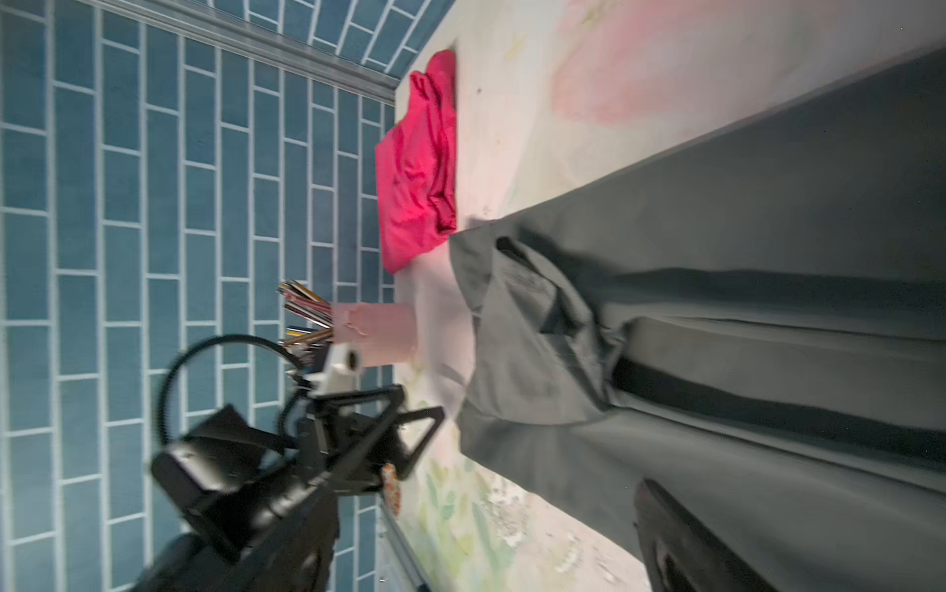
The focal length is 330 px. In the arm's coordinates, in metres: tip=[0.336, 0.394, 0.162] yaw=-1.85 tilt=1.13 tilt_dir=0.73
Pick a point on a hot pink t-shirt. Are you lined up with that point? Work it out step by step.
Hot pink t-shirt: at (419, 169)
Going straight down, the gripper lands at: (726, 424)
Error right in the picture ≈ -0.314 m
Error up in the picture ≈ 0.228 m
Picture right, in the arm's axes = (cos(yaw), sin(yaw)) = (cos(-1.85), sin(-1.85)) = (-0.276, -0.961)
Picture up, in the arm's axes = (-sin(yaw), cos(yaw)) = (0.961, -0.276)
Move = error right × picture right + error up × picture up = -0.314 × (-0.276, -0.961) + 0.228 × (0.961, -0.276) = (0.306, 0.239) m
New position = tip + move = (0.336, 0.394) + (0.306, 0.239) = (0.642, 0.633) m
Distance to move = √(0.306² + 0.239²) = 0.388 m
Lined up (within 0.02 m)? 0.388 ≥ 0.02, so no
